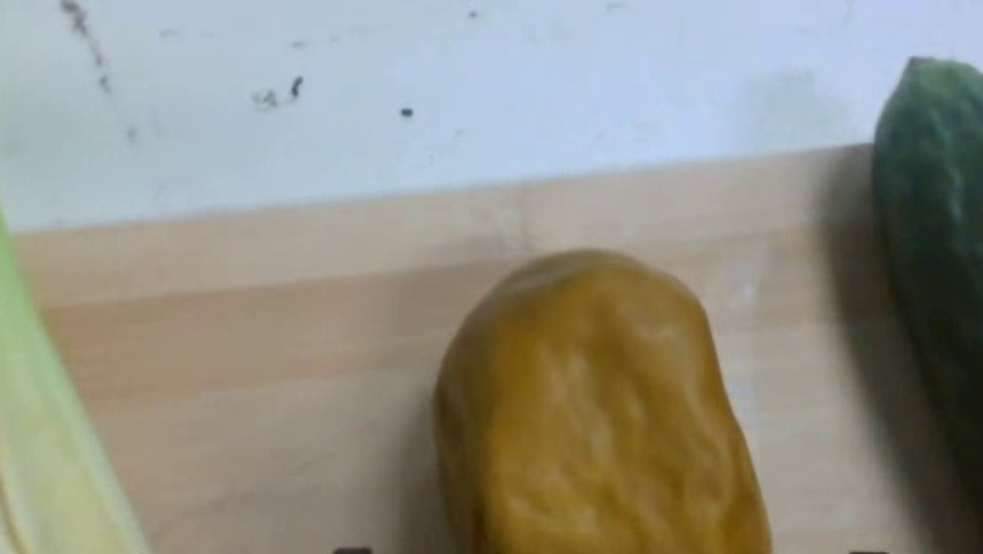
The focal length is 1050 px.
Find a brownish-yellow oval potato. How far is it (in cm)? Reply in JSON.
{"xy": [604, 497], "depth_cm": 20.6}
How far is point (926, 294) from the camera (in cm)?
25.1
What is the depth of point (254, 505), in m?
0.256
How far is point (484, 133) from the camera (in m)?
0.299
